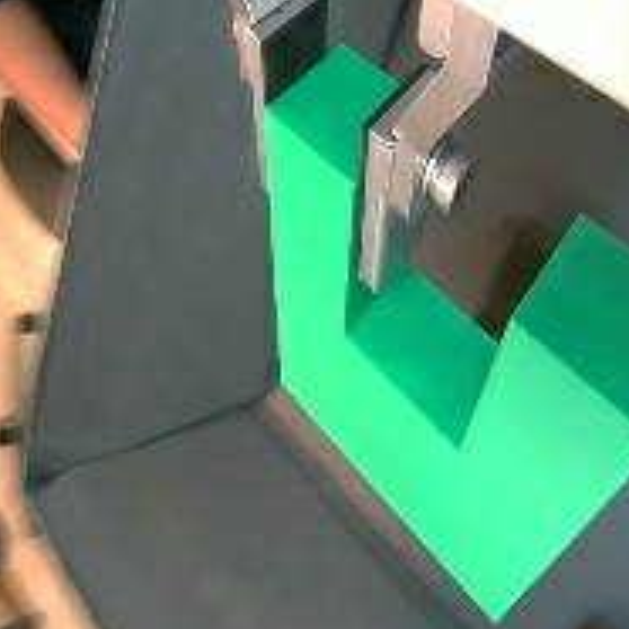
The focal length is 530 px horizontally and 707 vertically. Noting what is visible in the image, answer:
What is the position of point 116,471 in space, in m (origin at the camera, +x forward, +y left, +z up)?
(0.508, 0.192, -0.115)

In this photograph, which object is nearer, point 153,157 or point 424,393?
point 424,393

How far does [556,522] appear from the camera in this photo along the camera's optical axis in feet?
0.39

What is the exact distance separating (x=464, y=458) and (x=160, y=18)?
349 mm

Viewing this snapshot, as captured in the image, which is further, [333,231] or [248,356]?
[248,356]

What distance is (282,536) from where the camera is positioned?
1.530 ft

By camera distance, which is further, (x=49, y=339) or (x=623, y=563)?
(x=49, y=339)

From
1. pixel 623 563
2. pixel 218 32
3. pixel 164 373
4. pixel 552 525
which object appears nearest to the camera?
pixel 552 525

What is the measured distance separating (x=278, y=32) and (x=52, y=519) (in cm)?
47.4

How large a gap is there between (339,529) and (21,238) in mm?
1195

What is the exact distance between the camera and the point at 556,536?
0.394 feet

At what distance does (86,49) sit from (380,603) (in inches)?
24.88

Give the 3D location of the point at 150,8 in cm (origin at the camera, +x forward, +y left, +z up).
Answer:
(37.9, 11.9, 16.6)

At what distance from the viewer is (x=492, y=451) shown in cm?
12.5

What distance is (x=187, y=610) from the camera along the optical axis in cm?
44.4

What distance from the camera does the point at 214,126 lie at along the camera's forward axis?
435mm

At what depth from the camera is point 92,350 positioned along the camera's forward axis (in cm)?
47.3

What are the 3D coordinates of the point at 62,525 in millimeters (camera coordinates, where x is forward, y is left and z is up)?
(485, 235, -148)

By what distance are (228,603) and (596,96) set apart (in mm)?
405

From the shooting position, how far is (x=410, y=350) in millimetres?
152

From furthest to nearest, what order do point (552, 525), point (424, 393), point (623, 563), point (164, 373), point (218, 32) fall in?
point (164, 373) → point (218, 32) → point (623, 563) → point (424, 393) → point (552, 525)

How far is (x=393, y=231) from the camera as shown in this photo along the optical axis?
12.6cm

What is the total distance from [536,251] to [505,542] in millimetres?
276
